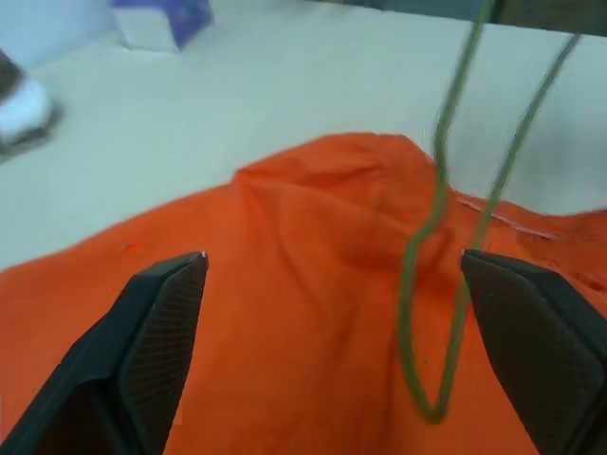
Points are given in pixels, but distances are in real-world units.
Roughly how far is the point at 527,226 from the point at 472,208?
0.039 meters

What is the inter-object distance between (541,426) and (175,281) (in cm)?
7.7

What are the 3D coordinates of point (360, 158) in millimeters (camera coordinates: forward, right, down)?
(297, 44, -56)

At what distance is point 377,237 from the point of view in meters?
0.240

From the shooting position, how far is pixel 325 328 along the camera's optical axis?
0.214 m

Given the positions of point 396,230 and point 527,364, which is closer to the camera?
point 527,364

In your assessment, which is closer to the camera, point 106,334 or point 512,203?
point 106,334

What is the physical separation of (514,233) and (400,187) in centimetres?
8.5

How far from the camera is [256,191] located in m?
0.293

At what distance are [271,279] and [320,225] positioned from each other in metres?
0.049

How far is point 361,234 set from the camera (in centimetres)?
24.3

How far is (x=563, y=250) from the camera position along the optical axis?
24.6 centimetres

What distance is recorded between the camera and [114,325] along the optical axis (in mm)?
63

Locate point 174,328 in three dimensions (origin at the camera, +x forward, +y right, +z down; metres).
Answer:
(0.077, -0.027, 0.020)

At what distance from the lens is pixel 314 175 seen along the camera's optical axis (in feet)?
0.968

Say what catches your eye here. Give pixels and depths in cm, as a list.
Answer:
- fabric (285, 283): 23.7 cm

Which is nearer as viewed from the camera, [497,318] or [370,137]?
[497,318]

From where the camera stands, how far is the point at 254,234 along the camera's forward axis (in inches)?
10.53
